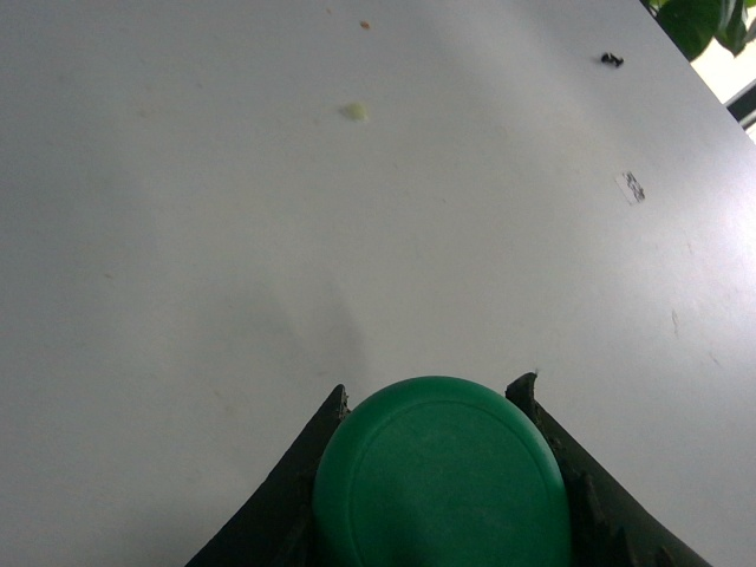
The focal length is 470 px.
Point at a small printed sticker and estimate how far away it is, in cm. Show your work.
Pixel: (633, 191)
Endpoints: (623, 174), (640, 202)
Span in pixels = √((640 - 623)² + (202 - 174)²) = 33 px
Actual span ≈ 2.0 cm
Depth = focal length · actual span / span in pixels = 470 · 2.0 / 33 = 28.5 cm
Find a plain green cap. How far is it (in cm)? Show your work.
Pixel: (437, 477)
Endpoints: (318, 471), (559, 471)
Span in pixels = 559 - 318 = 241 px
Actual span ≈ 3.7 cm
Depth = focal length · actual span / span in pixels = 470 · 3.7 / 241 = 7.2 cm
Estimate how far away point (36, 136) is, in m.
0.151
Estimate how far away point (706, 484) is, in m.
0.200
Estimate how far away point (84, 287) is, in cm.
13.8
